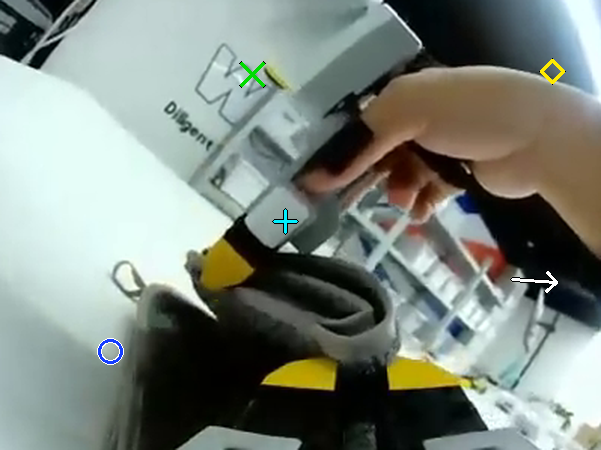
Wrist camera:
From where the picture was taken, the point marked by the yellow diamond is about 1.68 m away.
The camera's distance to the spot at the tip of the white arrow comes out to 3.93 m.
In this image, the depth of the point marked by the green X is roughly 2.58 m.
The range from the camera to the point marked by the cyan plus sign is 0.14 m.
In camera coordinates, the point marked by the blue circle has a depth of 0.16 m.
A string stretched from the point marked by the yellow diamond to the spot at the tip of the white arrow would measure 3.86 m.
